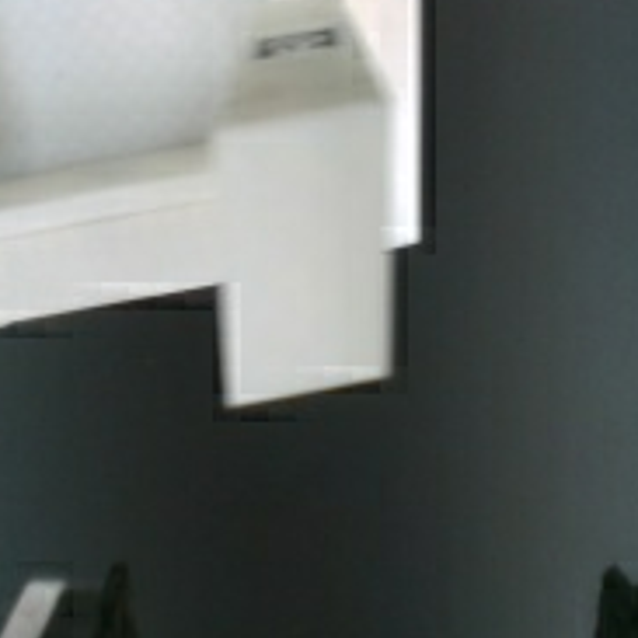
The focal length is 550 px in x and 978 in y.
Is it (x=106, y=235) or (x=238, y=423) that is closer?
(x=106, y=235)

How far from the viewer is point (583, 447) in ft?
0.924

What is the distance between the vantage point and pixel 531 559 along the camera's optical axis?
0.299 meters

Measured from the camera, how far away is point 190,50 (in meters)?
0.229

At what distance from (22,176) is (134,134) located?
0.165 feet

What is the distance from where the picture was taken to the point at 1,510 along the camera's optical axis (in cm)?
28.7

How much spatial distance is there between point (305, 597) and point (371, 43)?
0.178m

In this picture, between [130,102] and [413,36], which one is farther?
[130,102]

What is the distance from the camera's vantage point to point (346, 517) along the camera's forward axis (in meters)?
0.291

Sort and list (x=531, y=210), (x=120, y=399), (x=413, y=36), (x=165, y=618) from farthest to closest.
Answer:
1. (x=165, y=618)
2. (x=120, y=399)
3. (x=531, y=210)
4. (x=413, y=36)

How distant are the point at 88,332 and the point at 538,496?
0.231 meters

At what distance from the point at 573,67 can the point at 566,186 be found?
0.030m

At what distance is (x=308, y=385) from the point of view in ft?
0.344

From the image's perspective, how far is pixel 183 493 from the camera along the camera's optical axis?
286 mm

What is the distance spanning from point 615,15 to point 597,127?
2.7 cm

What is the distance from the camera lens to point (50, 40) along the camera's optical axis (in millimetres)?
228

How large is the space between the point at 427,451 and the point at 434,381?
0.023 m

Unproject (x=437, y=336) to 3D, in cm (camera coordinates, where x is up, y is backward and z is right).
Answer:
(-0.5, -26.5, 5.7)

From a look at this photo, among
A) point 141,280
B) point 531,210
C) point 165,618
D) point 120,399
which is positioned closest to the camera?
point 141,280

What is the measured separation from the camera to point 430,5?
8.95 inches

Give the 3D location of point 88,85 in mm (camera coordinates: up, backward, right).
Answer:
(55, -232, -96)

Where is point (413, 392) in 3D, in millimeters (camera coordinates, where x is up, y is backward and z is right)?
(-21, -273, 47)

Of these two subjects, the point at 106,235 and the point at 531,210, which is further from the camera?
the point at 531,210
